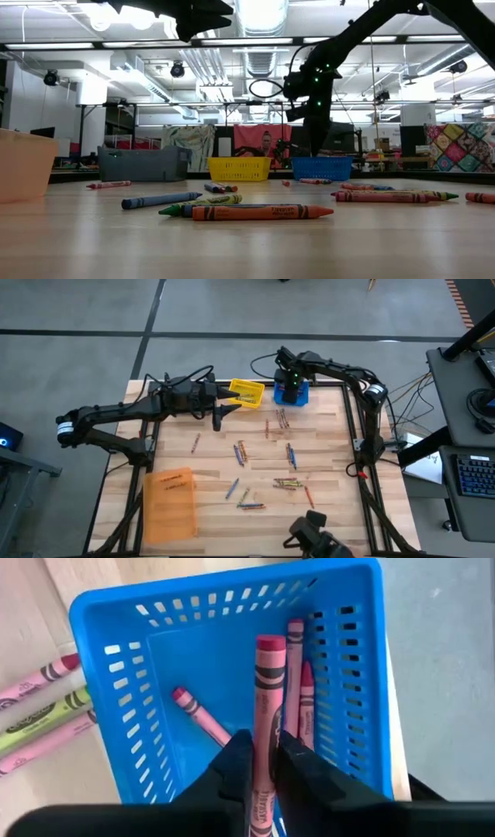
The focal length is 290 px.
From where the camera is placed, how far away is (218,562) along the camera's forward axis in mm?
151

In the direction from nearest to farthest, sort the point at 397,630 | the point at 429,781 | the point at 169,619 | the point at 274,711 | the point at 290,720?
the point at 274,711 → the point at 169,619 → the point at 290,720 → the point at 397,630 → the point at 429,781

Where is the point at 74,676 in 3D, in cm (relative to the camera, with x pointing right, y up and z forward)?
(-9.2, 1.1, 15.0)

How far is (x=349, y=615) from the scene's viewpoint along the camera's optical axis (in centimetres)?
12.5

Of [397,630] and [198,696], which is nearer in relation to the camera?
[198,696]

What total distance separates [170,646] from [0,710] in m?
0.095

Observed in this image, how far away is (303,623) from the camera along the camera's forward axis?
158mm

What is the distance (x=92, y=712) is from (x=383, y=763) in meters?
0.146

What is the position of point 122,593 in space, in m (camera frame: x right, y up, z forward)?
(-0.042, 0.035, 0.094)

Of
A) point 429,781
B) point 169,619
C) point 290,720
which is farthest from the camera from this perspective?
point 429,781

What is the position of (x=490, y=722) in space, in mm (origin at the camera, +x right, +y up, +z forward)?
(1058, -108, 1252)

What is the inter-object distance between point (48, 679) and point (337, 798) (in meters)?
0.150

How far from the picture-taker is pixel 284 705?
167 millimetres

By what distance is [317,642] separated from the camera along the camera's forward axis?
15.4 centimetres

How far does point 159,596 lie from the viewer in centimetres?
9.9

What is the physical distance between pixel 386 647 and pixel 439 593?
1.226 meters

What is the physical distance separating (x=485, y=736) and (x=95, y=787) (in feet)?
5.201

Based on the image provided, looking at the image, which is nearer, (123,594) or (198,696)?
(123,594)

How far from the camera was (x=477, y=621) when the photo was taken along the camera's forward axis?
1133 millimetres

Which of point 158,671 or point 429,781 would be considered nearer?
point 158,671

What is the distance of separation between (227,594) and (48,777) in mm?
143

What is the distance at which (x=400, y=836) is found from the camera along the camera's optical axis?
3.8cm

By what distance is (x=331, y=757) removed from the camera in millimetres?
166
